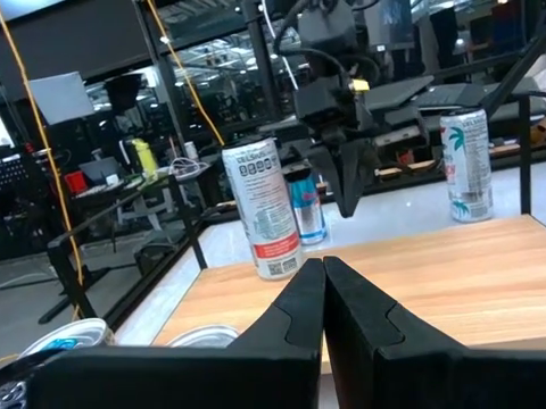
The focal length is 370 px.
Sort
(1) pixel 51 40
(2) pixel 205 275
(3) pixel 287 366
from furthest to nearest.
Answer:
(1) pixel 51 40 → (2) pixel 205 275 → (3) pixel 287 366

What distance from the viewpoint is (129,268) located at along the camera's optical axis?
11.672 feet

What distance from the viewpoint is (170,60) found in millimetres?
3543

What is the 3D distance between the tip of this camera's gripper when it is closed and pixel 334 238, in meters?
0.489

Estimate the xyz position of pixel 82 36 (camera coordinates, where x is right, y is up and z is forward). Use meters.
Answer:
(-1.809, 1.595, 3.540)

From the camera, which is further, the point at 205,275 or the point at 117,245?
the point at 117,245

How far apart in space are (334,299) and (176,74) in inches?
150.02

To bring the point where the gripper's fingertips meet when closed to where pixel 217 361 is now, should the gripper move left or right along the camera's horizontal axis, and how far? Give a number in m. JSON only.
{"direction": "left", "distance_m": 0.019}

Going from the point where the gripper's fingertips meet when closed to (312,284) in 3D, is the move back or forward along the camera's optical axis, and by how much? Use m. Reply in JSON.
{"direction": "back", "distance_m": 0.025}

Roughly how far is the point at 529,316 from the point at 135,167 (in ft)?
9.757

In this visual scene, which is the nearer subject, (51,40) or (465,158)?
(465,158)

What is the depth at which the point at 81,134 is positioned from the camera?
354.6 cm

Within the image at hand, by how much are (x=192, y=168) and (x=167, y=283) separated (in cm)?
183.7

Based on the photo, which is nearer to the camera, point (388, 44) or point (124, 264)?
point (388, 44)

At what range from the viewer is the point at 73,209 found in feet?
8.188

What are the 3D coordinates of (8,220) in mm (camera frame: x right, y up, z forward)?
(-1816, -113, 2559)

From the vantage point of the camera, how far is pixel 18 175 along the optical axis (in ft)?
7.966

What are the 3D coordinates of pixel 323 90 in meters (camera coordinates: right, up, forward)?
(0.052, 0.116, 0.373)

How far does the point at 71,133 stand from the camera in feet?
11.637

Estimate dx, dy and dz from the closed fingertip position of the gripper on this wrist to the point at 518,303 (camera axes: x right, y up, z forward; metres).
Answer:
(0.167, -0.053, 0.154)

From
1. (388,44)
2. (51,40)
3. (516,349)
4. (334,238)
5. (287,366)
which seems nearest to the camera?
(287,366)

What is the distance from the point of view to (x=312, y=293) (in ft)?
0.259

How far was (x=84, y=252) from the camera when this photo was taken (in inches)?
162.70

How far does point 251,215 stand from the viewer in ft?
1.306

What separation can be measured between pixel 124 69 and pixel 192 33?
760 millimetres

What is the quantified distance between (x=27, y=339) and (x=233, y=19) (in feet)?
10.298

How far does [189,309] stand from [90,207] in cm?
240.1
